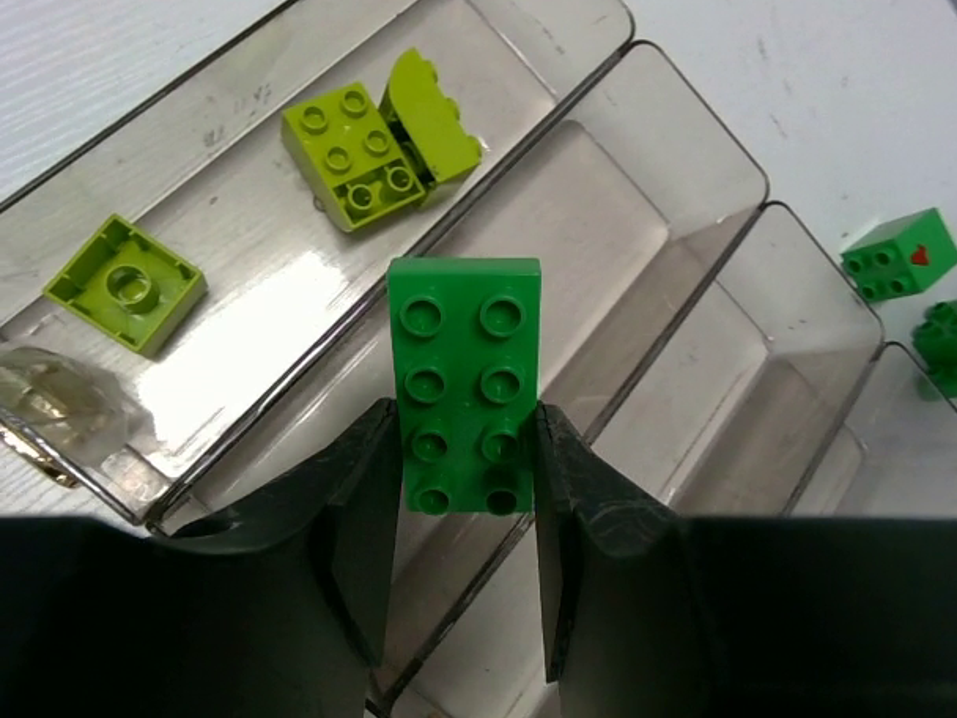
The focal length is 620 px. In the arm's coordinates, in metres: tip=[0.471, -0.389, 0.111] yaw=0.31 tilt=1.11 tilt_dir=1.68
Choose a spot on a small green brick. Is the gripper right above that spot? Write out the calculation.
Small green brick: pixel (463, 310)
Going straight down, the gripper lands at: (469, 417)
Offset right in the image ≈ -0.010 m
Offset up in the image ≈ 0.020 m
Image right, in the arm's axes = (cos(yaw), sin(yaw)) = (cos(0.31), sin(0.31)) = (0.952, 0.305)
Image up, in the arm's axes = (-sin(yaw), cos(yaw)) = (-0.305, 0.952)
Move = offset right · image right + offset up · image up = -0.010 · (0.952, 0.305) + 0.020 · (-0.305, 0.952) = (-0.016, 0.016) m
New position = tip + move = (0.471, -0.389) + (-0.016, 0.016) = (0.455, -0.373) m
Length of the move = √((-0.016)² + 0.016²) = 0.023 m
Lined up (within 0.02 m)? 0.023 ≥ 0.02, so no
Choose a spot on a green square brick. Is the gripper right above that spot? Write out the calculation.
Green square brick: pixel (907, 254)
Going straight down, the gripper lands at: (469, 417)
Offset right in the image ≈ 0.246 m
Offset up in the image ≈ 0.091 m
Image right, in the arm's axes = (cos(yaw), sin(yaw)) = (cos(0.31), sin(0.31)) = (0.952, 0.305)
Image up, in the arm's axes = (-sin(yaw), cos(yaw)) = (-0.305, 0.952)
Move = offset right · image right + offset up · image up = 0.246 · (0.952, 0.305) + 0.091 · (-0.305, 0.952) = (0.206, 0.162) m
New position = tip + move = (0.471, -0.389) + (0.206, 0.162) = (0.677, -0.227) m
Length of the move = √(0.206² + 0.162²) = 0.262 m
Lined up (within 0.02 m)? 0.262 ≥ 0.02, so no
